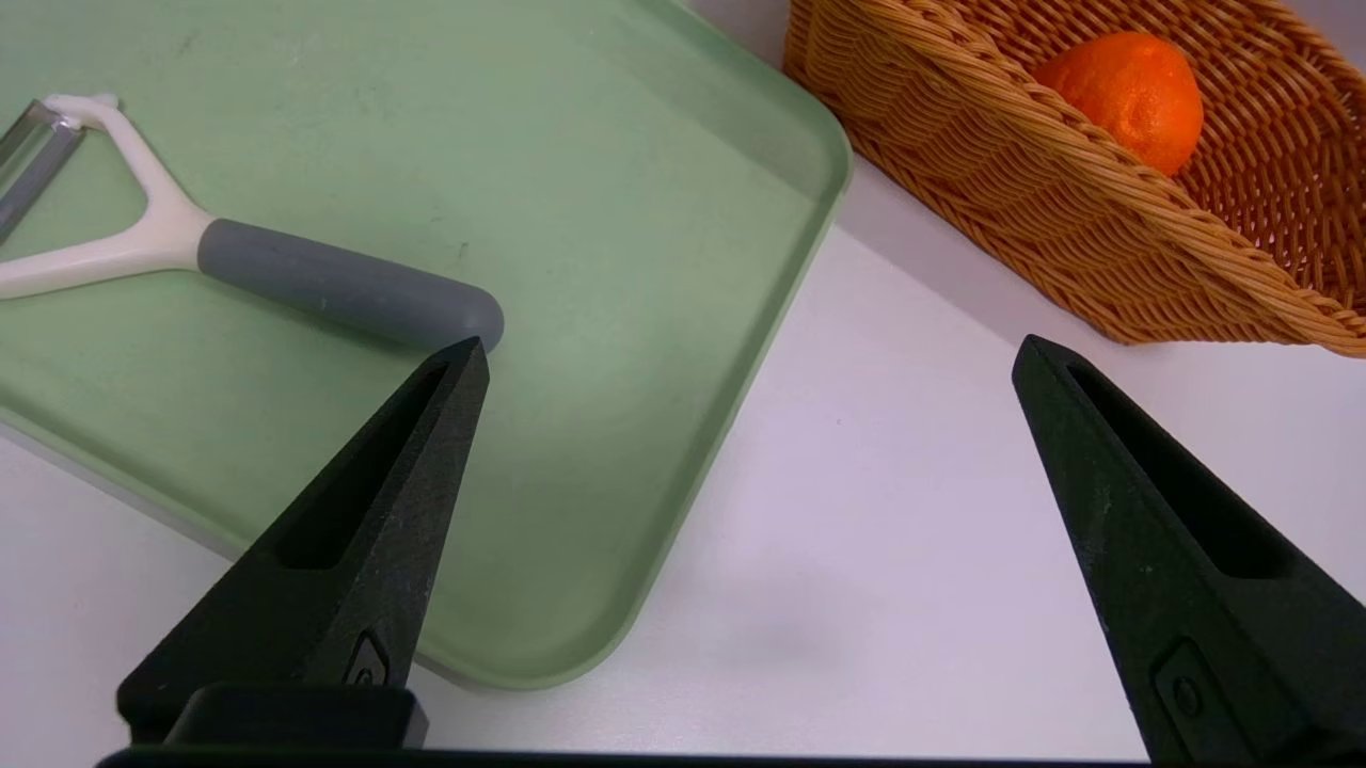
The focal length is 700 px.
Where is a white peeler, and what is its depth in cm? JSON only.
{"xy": [391, 300], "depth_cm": 20.2}
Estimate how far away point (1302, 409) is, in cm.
37.5
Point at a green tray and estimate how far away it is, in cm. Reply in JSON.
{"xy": [552, 147], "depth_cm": 26.4}
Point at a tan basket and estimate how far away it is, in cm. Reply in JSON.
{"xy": [1207, 254], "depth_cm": 24.7}
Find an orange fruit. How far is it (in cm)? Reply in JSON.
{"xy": [1122, 76], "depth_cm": 27.5}
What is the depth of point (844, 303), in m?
0.289
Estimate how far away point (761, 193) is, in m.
0.292
